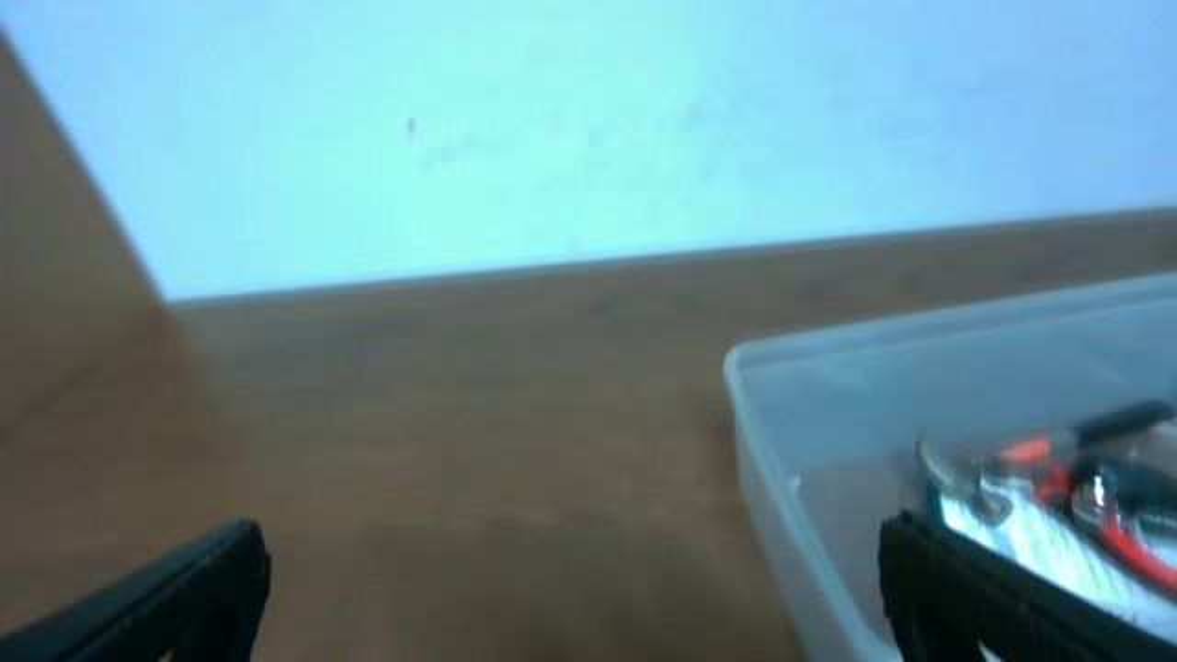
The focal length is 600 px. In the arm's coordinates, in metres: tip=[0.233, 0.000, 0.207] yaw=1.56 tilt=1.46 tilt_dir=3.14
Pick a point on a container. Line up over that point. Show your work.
Container: at (1003, 368)
Where the gripper would land: below the image
Offset right in the image ≈ 0.232 m
Offset up in the image ≈ 0.226 m
Image right, in the arm's axes = (cos(yaw), sin(yaw)) = (cos(1.56), sin(1.56)) = (0.011, 1.000)
Image up, in the arm's axes = (-sin(yaw), cos(yaw)) = (-1.000, 0.011)
Move = offset right × image right + offset up × image up = 0.232 × (0.011, 1.000) + 0.226 × (-1.000, 0.011) = (-0.223, 0.234) m
Goal = tip + move = (0.233, 0.000) + (-0.223, 0.234) = (0.010, 0.234) m
Length of the move = √((-0.223)² + 0.234²) = 0.323 m
Lined up before the move (within 0.02 m)? 0.323 ≥ 0.02, so no
